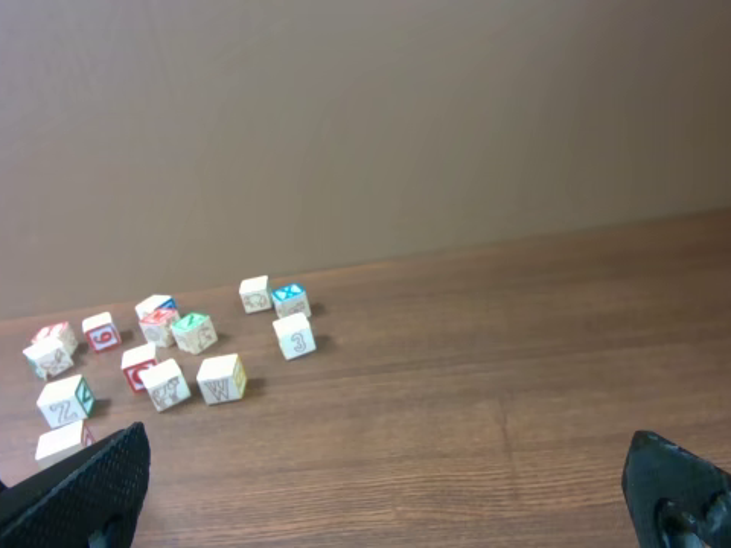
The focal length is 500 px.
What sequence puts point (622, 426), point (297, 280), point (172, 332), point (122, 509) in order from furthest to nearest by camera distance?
point (297, 280) > point (172, 332) > point (622, 426) > point (122, 509)

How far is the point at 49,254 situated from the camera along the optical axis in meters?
0.65

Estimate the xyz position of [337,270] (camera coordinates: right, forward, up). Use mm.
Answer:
(-35, 632, 5)

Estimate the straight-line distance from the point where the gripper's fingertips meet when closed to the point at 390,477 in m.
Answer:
0.25

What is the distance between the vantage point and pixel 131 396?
1.524 ft

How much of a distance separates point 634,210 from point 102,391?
24.68 inches

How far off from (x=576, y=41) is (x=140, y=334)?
0.58 meters

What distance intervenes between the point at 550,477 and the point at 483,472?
41mm

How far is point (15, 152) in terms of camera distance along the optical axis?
59.2 cm

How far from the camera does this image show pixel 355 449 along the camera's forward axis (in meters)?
0.35

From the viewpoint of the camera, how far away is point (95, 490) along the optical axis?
0.262 ft

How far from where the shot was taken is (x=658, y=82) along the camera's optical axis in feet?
1.75

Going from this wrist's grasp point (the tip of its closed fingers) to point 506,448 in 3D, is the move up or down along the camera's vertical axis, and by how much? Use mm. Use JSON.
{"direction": "down", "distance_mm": 81}

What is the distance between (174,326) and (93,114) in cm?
26.7

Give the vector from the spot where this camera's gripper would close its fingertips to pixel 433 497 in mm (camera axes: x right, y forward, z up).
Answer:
(38, 207, -103)

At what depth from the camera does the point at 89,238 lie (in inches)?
25.11

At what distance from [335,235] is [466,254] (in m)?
0.17

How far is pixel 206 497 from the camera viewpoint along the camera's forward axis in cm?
33.9

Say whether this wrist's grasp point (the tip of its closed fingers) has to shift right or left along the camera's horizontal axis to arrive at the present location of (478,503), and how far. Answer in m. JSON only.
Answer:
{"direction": "right", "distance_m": 0.064}

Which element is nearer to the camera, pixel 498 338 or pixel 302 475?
pixel 302 475

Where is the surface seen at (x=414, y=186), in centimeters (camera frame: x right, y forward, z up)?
(6.0, 59.4, 10.6)

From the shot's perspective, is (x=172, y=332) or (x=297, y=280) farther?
(x=297, y=280)

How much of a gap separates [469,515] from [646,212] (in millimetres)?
478

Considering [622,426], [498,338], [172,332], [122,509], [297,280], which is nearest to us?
[122,509]

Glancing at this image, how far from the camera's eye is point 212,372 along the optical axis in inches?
16.57

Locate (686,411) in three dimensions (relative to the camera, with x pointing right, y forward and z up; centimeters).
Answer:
(21.5, 32.0, -9.2)

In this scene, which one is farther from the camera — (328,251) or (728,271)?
(328,251)
